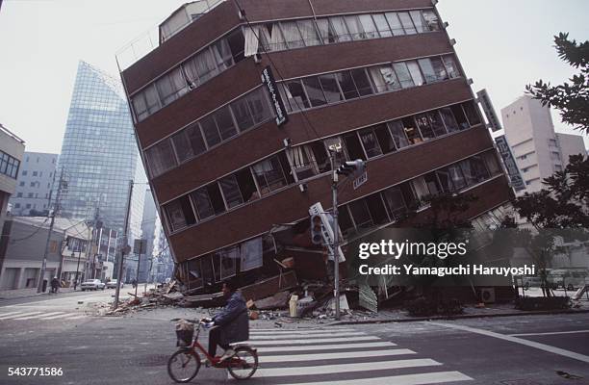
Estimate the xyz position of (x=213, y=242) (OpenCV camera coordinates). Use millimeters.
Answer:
(-5065, 3087, 21453)

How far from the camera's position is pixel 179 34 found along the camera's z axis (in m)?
23.4

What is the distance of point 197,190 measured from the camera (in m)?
22.4

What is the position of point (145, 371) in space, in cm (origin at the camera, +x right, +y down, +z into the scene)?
(-310, 372, 718)

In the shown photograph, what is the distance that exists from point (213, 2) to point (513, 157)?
79.1 ft

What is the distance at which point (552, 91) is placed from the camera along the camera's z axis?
10906 millimetres

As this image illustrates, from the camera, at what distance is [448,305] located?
16234 millimetres

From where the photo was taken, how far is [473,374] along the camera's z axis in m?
6.92

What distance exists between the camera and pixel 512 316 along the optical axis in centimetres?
1603

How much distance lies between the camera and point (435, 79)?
2528 centimetres

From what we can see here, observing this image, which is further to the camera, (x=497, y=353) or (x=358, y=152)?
(x=358, y=152)

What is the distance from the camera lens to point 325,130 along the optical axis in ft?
69.8

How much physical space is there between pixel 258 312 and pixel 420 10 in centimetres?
2536

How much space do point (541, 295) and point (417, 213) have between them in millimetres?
17105

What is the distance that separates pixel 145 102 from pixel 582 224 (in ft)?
84.4

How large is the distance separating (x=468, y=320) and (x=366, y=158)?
1063cm

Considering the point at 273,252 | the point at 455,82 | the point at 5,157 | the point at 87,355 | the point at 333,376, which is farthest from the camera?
the point at 5,157

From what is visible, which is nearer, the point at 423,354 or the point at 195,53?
the point at 423,354

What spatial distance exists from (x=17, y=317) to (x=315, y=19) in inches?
922

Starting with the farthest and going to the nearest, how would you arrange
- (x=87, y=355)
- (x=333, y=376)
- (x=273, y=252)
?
1. (x=273, y=252)
2. (x=87, y=355)
3. (x=333, y=376)

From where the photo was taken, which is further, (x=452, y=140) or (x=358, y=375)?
(x=452, y=140)

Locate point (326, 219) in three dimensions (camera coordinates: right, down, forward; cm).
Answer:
(162, 138, 1733)

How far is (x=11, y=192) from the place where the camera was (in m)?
36.6
